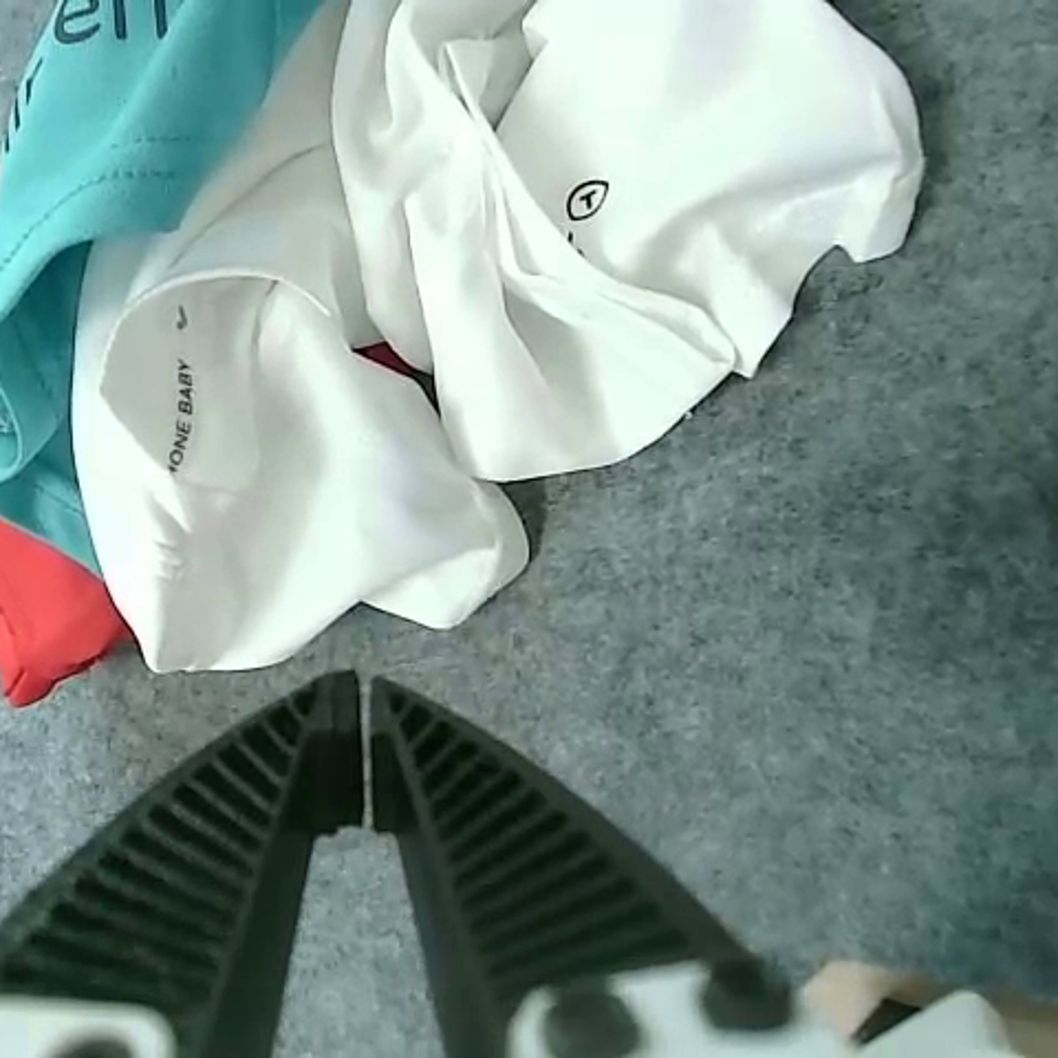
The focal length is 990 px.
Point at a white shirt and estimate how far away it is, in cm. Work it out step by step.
Position in the image: (640, 199)
Edge pixels: (358, 240), (902, 240)
Size in the image = 902 - 358 = 544 px
Real size ~ 12.0 cm
Depth = focal length * real size / size in the image = 990 * 12.0 / 544 = 21.8 cm
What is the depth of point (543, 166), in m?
0.24
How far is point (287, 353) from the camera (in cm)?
22.6
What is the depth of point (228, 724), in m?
0.29
